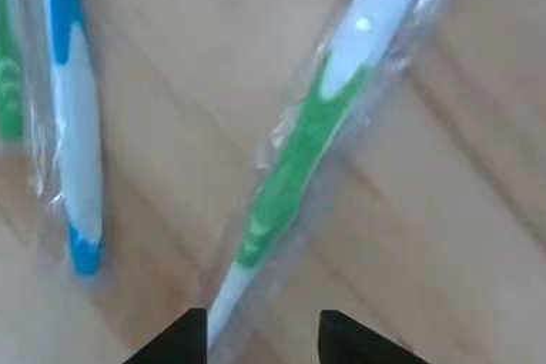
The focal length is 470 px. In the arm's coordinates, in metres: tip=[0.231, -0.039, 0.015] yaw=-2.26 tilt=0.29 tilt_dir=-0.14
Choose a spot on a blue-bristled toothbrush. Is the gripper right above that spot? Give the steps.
Blue-bristled toothbrush: pixel (74, 104)
Spot straight below the gripper: (270, 301)
Gap right in the image ≈ -0.055 m
Gap up in the image ≈ 0.056 m
Image right, in the arm's axes = (cos(yaw), sin(yaw)) = (cos(-2.26), sin(-2.26)) = (-0.636, -0.772)
Image up, in the arm's axes = (-sin(yaw), cos(yaw)) = (0.772, -0.636)
Move = gap right × image right + gap up × image up = -0.055 × (-0.636, -0.772) + 0.056 × (0.772, -0.636) = (0.078, 0.007) m
Goal = tip + move = (0.231, -0.039) + (0.078, 0.007) = (0.309, -0.032) m
Distance to move = √(0.078² + 0.007²) = 0.078 m
Lined up (within 0.02 m)? 0.078 ≥ 0.02, so no
